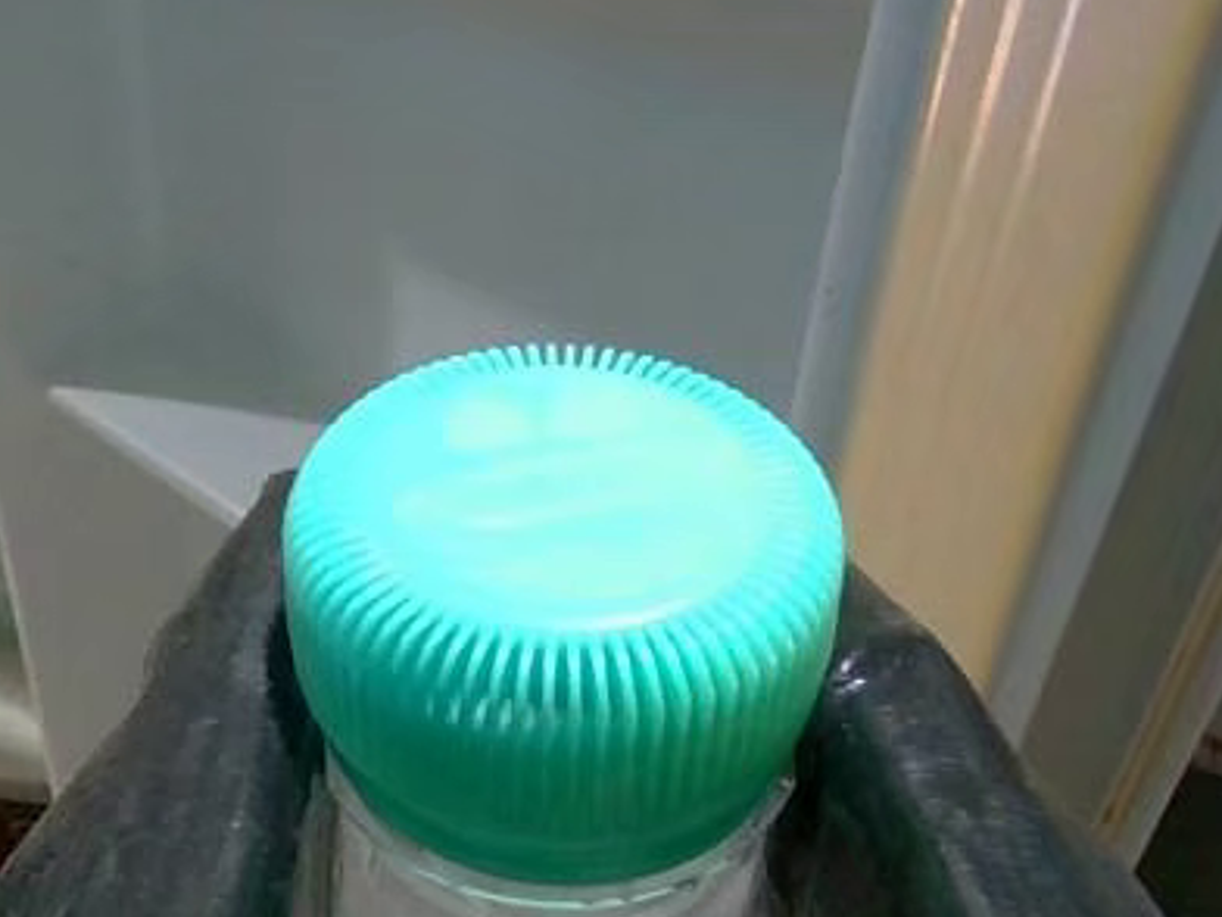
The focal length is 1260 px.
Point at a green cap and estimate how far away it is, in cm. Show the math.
Position in the image: (562, 556)
Edges: (283, 567), (825, 658)
Apparent size = √((825 - 283)² + (658 - 567)²) = 550 px
Real size ≈ 3.0 cm
Depth = focal length × real size / apparent size = 1260 × 3.0 / 550 = 6.9 cm
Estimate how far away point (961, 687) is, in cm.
7.1
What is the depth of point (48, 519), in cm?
51.1
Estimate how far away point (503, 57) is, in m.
0.328
